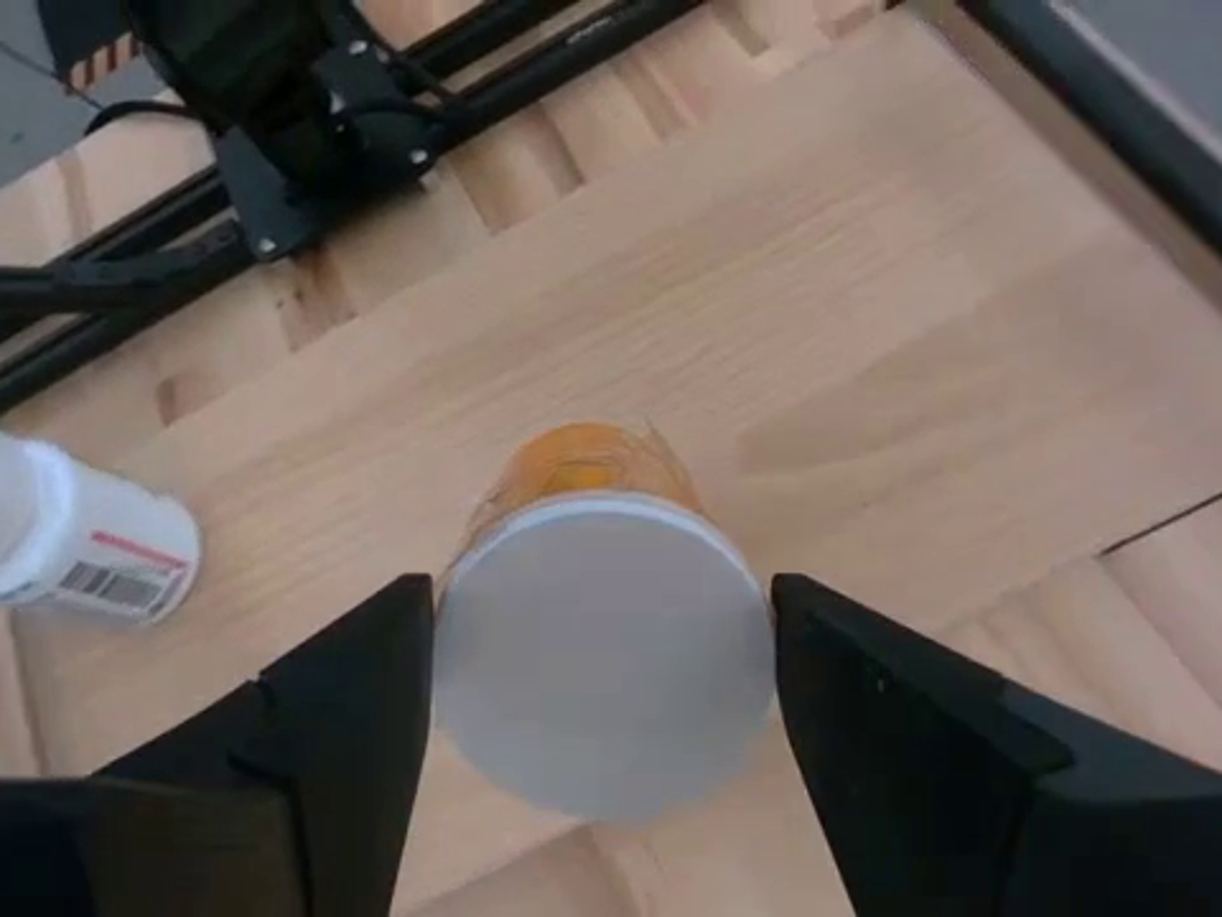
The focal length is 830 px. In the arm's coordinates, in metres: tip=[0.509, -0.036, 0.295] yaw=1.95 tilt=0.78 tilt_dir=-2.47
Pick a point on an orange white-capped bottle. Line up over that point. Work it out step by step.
Orange white-capped bottle: pixel (602, 648)
Spot straight below the gripper: (612, 605)
Error right in the image ≈ -0.002 m
Error up in the image ≈ -0.006 m
Image right, in the arm's axes = (cos(yaw), sin(yaw)) = (cos(1.95), sin(1.95)) = (-0.370, 0.929)
Image up, in the arm's axes = (-sin(yaw), cos(yaw)) = (-0.929, -0.370)
Move = error right × image right + error up × image up = -0.002 × (-0.370, 0.929) + (-0.006) × (-0.929, -0.370) = (0.006, 0.000) m
New position = tip + move = (0.509, -0.036) + (0.006, 0.000) = (0.515, -0.036) m
Distance to move = √(0.006² + 0.000²) = 0.006 m
Lined up before the move (within 0.02 m)? 0.006 < 0.02, so yes
